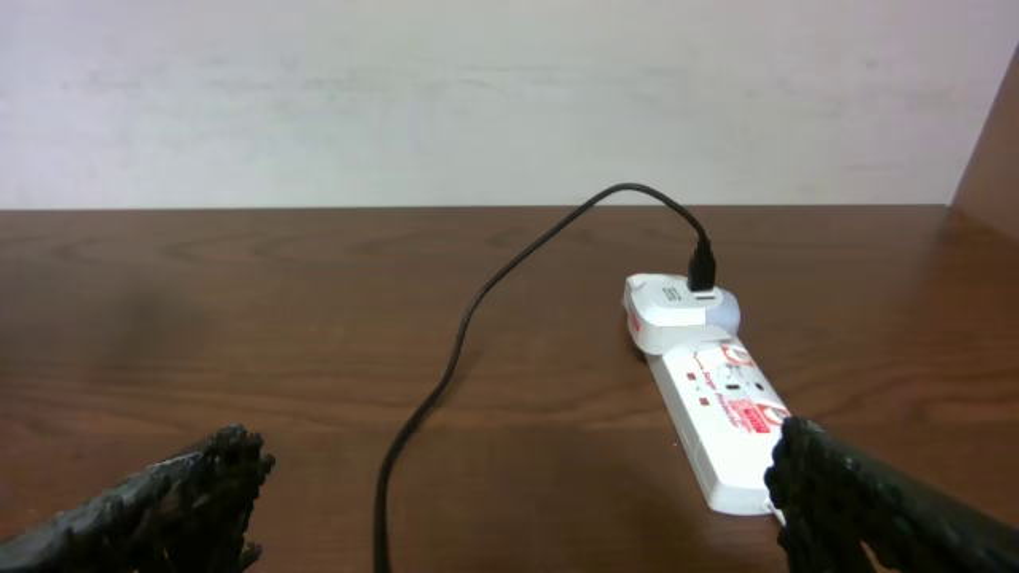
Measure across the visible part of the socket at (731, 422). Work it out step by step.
Physical size ≈ 16.4 cm
Edge pixels: (664, 274), (773, 513)
Size in pixels = √((773 - 664)² + (513 - 274)²) = 263 px
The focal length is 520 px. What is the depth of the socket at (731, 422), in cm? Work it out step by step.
Distance from the camera = focal length × physical size / size in pixels = 520 × 16.4 / 263 = 32.4 cm
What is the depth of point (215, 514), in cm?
7.8
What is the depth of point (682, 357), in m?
0.340
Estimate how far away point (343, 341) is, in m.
0.393
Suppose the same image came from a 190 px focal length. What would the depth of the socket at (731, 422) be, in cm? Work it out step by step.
Distance from the camera = focal length × physical size / size in pixels = 190 × 16.4 / 263 = 11.8 cm
